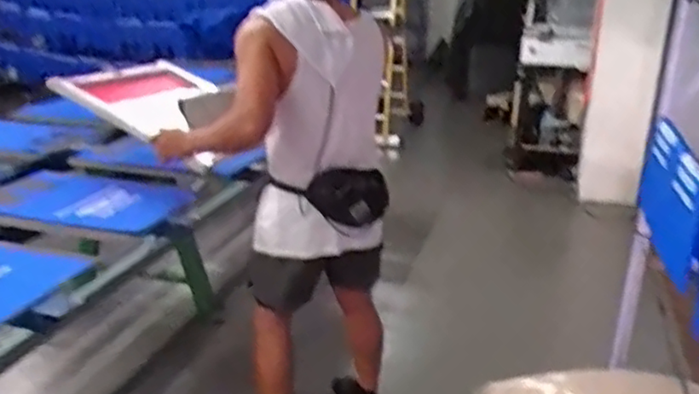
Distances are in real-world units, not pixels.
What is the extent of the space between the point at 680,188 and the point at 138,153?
1776 mm

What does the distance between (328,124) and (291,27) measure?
0.254 metres

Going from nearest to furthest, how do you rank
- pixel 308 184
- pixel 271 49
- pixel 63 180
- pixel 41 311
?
pixel 41 311 → pixel 271 49 → pixel 308 184 → pixel 63 180

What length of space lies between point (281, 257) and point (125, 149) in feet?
3.240

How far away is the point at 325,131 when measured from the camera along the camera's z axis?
1663 millimetres

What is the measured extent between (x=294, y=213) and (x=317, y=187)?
96mm

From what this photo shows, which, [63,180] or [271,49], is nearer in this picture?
[271,49]

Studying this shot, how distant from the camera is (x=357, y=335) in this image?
83.78 inches

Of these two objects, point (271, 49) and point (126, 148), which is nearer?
point (271, 49)

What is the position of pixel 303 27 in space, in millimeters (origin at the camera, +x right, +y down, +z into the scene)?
(-113, -410, 1577)

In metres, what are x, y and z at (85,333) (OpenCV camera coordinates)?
(-1.095, 0.568, 2.702)

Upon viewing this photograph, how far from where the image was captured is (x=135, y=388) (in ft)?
7.416

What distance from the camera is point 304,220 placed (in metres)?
1.740

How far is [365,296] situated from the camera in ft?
6.542

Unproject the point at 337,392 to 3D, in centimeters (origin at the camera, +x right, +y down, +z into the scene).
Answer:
(-4.1, 65.3, 217.4)

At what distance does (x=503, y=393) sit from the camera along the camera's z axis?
71.18 inches

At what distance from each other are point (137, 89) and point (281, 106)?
101.4 cm

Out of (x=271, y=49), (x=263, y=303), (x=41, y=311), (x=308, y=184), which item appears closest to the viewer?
(x=41, y=311)

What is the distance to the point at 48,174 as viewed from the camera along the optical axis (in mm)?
2268

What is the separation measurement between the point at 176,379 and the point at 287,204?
2.998ft

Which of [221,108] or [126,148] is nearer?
[221,108]

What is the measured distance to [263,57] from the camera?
61.68 inches

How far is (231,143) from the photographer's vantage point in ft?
5.871
